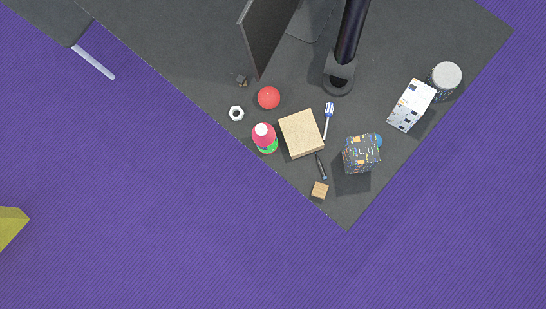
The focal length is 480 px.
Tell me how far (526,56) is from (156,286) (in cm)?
207.6

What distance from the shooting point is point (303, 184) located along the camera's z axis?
53.78 inches

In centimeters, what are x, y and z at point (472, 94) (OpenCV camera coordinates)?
(95.3, -28.5, 229.0)

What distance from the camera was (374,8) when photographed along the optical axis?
1.44m

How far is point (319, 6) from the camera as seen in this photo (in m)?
1.44

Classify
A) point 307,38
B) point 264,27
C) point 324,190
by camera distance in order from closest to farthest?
point 264,27, point 324,190, point 307,38

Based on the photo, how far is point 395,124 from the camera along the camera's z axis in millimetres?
1350

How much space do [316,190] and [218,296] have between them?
44.21 inches

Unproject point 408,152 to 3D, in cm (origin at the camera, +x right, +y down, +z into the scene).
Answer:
(38.5, -0.5, 135.8)

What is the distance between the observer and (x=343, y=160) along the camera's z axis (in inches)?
53.42

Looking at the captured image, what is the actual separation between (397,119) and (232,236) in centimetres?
120.0

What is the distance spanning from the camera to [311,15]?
1.44m

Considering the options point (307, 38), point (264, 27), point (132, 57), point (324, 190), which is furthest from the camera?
point (132, 57)

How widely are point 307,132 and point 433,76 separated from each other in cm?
36.3

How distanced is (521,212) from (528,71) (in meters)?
0.68

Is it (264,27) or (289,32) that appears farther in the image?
(289,32)

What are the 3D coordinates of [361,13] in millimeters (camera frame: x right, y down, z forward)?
(200, -320, 1083)

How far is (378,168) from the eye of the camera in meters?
1.36

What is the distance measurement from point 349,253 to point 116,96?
138.2cm

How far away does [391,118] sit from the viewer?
132.1 cm

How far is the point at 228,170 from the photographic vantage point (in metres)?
2.32

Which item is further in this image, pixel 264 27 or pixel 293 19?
pixel 293 19

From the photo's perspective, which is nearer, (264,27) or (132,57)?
(264,27)
